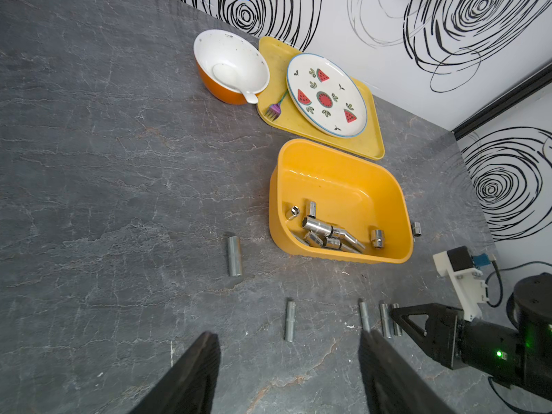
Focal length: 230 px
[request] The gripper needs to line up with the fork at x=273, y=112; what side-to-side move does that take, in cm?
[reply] left by 2.7 cm
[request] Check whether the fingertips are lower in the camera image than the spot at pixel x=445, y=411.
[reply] no
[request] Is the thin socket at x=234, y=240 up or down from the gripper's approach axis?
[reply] down
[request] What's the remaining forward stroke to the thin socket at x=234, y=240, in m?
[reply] ~0.191 m
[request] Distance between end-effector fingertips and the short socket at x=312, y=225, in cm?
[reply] ~26.7 cm
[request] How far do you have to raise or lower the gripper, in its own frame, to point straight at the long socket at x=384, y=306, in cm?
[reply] down by 21.7 cm
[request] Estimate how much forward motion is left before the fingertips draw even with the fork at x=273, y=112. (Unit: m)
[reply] ~0.394 m
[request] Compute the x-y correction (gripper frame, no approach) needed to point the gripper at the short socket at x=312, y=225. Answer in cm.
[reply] right by 3.8 cm, down by 9.3 cm
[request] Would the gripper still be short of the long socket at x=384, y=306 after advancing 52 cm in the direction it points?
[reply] no
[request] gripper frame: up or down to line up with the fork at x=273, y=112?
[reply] up
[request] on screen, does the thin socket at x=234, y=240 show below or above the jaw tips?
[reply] above
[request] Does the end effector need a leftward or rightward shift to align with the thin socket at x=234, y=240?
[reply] left
